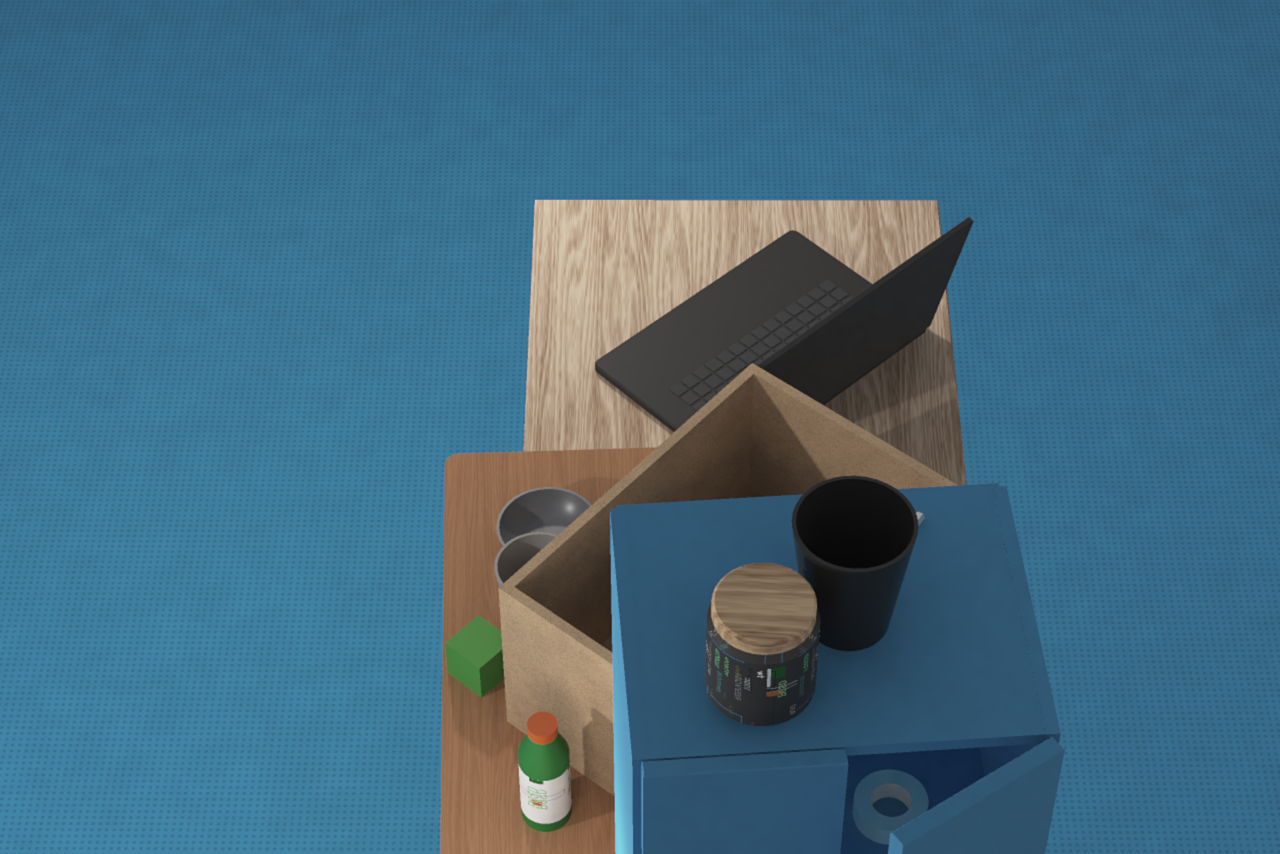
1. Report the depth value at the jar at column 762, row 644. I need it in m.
1.87
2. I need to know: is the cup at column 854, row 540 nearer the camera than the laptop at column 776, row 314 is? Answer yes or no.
Yes.
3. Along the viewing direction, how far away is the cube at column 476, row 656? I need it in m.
2.84
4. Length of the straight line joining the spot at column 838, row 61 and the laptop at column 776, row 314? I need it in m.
1.79
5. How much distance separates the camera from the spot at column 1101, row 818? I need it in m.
3.82
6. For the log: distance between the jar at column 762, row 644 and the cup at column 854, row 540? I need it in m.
0.16
